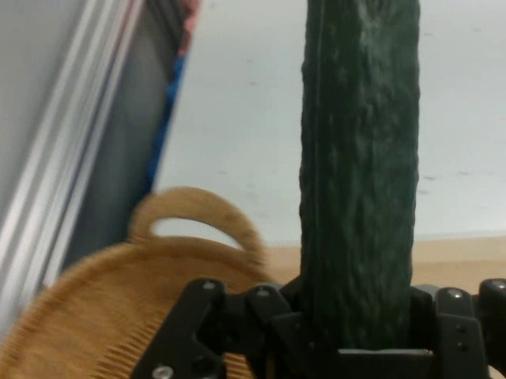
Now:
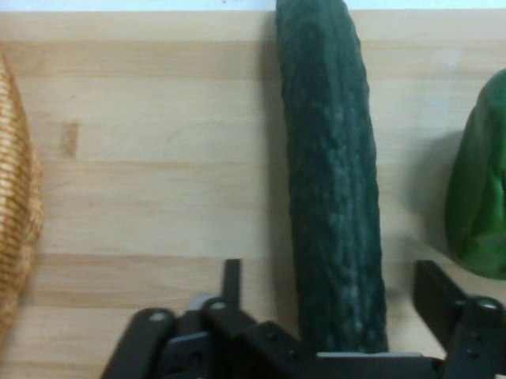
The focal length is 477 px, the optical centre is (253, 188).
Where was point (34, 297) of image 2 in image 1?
out of view
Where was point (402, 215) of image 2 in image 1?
out of view
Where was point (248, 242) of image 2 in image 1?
out of view
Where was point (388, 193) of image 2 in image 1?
out of view
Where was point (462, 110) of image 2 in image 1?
out of view
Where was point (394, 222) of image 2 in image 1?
out of view
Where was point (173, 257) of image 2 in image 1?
out of view
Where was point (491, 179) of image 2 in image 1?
out of view
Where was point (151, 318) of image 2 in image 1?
on the gripper
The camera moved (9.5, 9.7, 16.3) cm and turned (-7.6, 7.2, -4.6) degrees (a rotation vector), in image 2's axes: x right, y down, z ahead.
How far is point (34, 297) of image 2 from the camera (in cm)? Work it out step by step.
Same point in image 1: out of view, so can't triangulate
Depth by eye: about 22.2 cm
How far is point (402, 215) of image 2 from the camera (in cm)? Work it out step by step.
Same point in image 1: out of view, so can't triangulate
Depth by eye: about 22.5 cm
